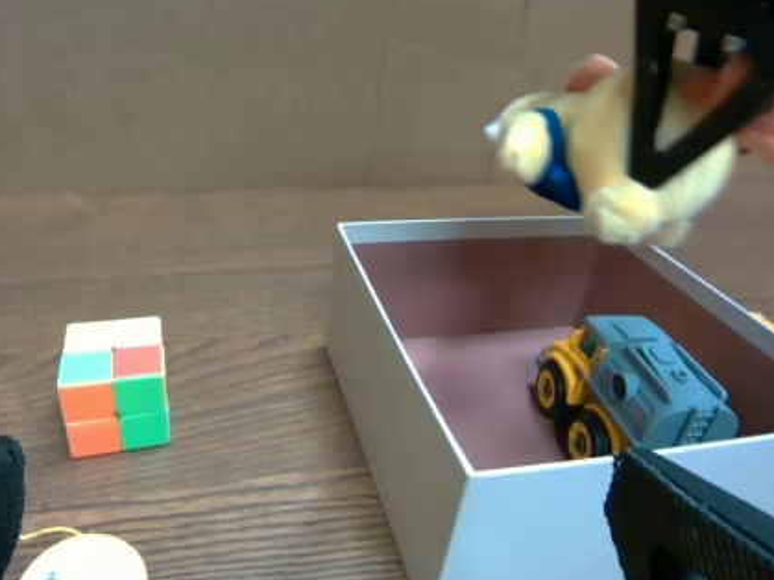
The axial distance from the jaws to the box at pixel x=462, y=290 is 28 centimeters.
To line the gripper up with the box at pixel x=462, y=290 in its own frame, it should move 10 centimeters to the right and 13 centimeters down.
